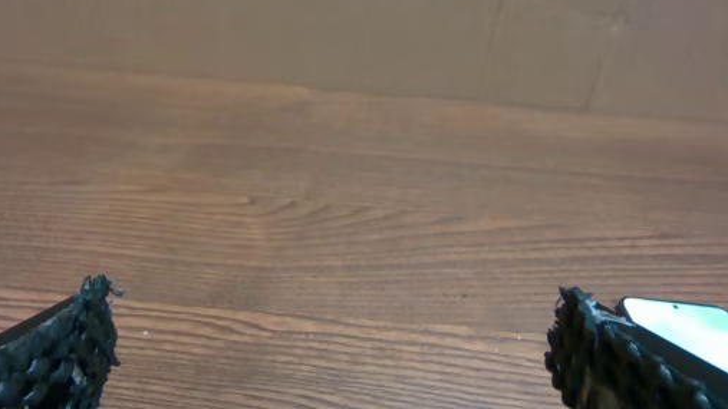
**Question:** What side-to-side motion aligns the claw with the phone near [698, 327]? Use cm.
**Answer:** Right: 23.6 centimeters

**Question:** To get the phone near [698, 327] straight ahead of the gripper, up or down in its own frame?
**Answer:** Down

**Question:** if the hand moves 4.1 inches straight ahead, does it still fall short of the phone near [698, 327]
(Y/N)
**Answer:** Y

